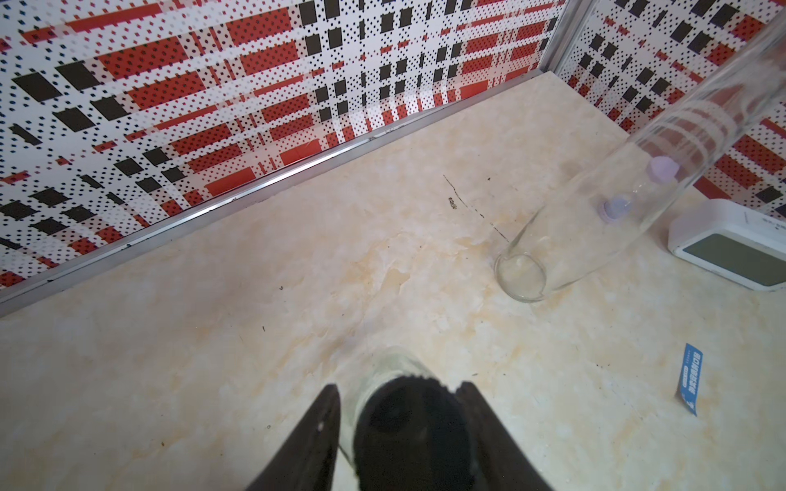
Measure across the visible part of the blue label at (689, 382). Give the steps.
Physical span ≈ 7.0 cm
Edge pixels: (687, 405), (694, 347)
Span in pixels = √((694 - 687)² + (405 - 347)²) = 58 px
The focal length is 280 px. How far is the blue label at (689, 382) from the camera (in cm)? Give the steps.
Depth = focal length × physical span / span in pixels = 280 × 7.0 / 58 = 33.8 cm
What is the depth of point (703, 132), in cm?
15.8
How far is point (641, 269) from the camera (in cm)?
39.0
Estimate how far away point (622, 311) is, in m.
0.361
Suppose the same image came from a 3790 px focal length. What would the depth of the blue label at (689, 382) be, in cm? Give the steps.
Depth = focal length × physical span / span in pixels = 3790 × 7.0 / 58 = 457.4 cm
